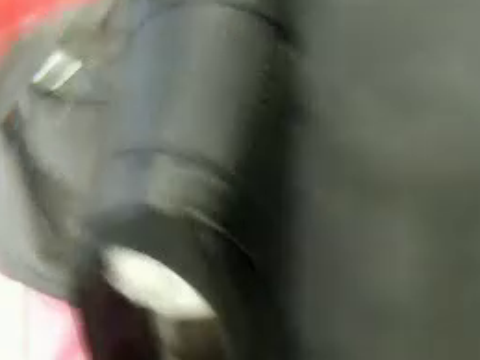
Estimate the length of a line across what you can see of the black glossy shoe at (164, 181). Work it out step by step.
Physical size ≈ 6.2 cm
Edges: (97, 178), (264, 187)
Size in the image = √((264 - 97)² + (187 - 178)²) = 167 px
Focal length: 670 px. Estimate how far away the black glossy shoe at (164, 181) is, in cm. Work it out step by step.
Depth = focal length · physical size / size in the image = 670 · 6.2 / 167 = 24.9 cm
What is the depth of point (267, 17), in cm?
25.7
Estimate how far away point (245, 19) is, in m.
0.25
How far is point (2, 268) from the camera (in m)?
0.62
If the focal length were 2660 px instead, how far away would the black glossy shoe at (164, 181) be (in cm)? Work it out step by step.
Depth = focal length · physical size / size in the image = 2660 · 6.2 / 167 = 98.8 cm
